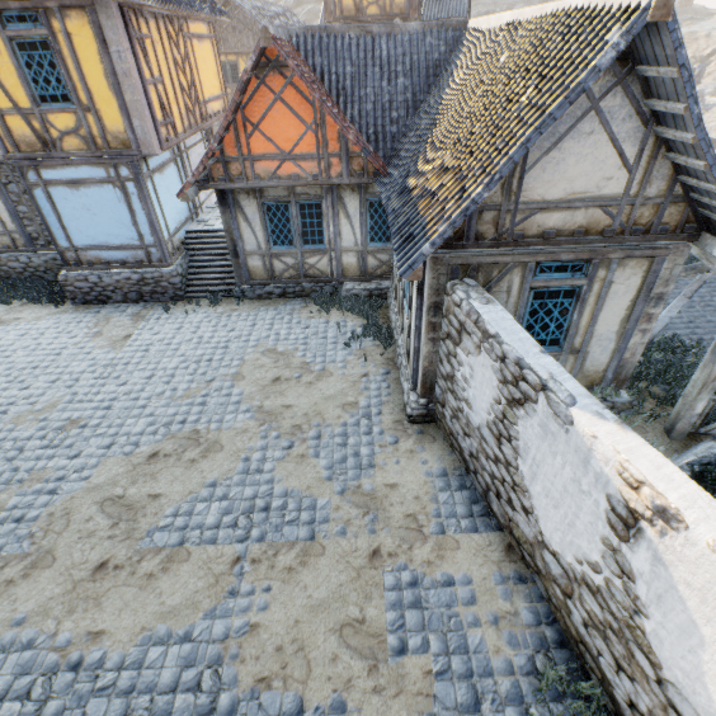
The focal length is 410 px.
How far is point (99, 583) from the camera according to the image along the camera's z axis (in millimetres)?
5939

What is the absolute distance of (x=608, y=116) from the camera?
5.20 metres

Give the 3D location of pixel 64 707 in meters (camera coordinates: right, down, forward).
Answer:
(-3.38, 4.01, 4.88)

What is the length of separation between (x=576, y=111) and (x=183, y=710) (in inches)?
343

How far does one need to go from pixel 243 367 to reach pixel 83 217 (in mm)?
6296

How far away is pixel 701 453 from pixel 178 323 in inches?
455

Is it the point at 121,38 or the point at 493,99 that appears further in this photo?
the point at 121,38

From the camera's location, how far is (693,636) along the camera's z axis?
336cm

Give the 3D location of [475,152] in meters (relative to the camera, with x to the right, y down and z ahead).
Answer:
(1.69, -2.95, 5.70)

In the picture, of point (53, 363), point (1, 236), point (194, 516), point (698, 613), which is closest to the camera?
point (698, 613)

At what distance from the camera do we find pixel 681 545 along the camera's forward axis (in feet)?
10.8

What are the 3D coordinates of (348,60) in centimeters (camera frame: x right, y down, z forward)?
(-24, -746, 985)

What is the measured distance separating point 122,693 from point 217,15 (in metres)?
18.0

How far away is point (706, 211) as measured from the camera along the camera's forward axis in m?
5.84

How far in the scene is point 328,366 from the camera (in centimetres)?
955

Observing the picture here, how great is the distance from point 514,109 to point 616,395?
558 cm

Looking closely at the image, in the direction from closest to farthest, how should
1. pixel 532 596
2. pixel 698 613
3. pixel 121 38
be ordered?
pixel 698 613 < pixel 532 596 < pixel 121 38

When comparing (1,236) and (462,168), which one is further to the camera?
(1,236)

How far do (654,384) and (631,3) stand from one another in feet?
23.5

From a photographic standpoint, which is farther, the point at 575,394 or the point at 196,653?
the point at 196,653

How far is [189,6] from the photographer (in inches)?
431

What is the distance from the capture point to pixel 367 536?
6315 mm

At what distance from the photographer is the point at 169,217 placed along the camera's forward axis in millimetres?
11827
